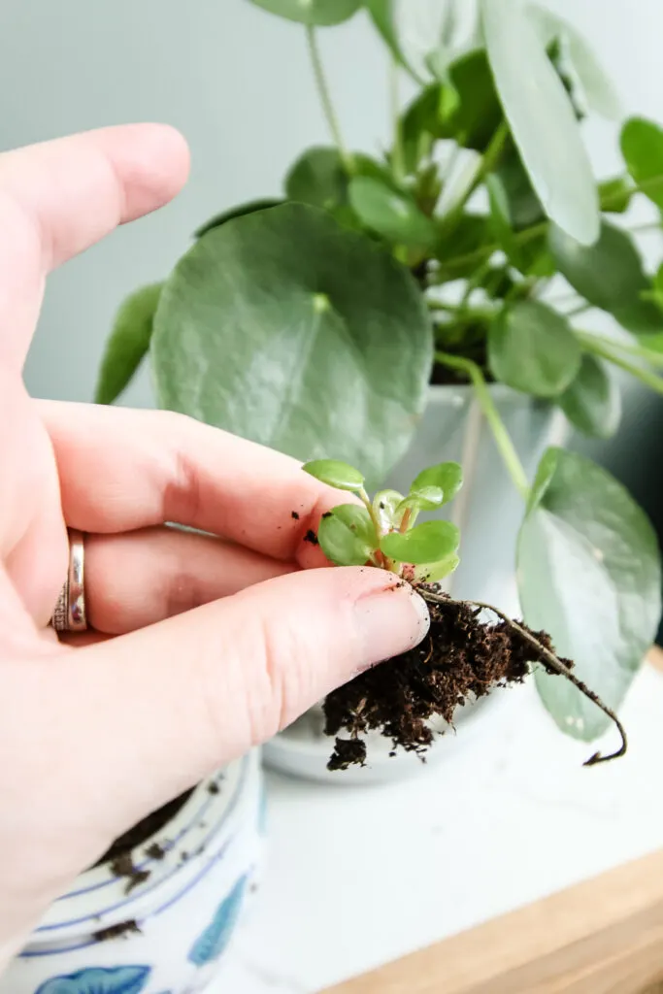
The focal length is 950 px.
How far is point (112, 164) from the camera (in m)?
0.18
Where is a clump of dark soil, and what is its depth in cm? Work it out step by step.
Location: (431, 679)
Edge pixels: (326, 734), (545, 632)
Span in pixels = √((545 − 326)² + (734 − 632)²) = 242 px
Actual span ≈ 4.3 cm
Distance from the camera = focal length × actual span ÷ span in pixels = 950 × 4.3 ÷ 242 = 16.9 cm
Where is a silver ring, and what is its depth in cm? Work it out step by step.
Location: (73, 589)
Edge pixels: (69, 630), (79, 532)
Span in pixels = √((79 − 69)² + (630 − 532)²) = 99 px
Actual span ≈ 2.2 cm
Distance from the camera = focal length × actual span ÷ span in pixels = 950 × 2.2 ÷ 99 = 21.1 cm
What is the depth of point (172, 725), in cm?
14.1
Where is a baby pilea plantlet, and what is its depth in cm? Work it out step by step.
Location: (452, 623)
Edge pixels: (342, 462), (586, 763)
Span in pixels = √((586 − 342)² + (763 − 462)²) = 387 px
Actual span ≈ 6.9 cm
Distance from the camera = focal length × actual span ÷ span in pixels = 950 × 6.9 ÷ 387 = 16.9 cm
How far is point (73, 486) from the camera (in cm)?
19.6
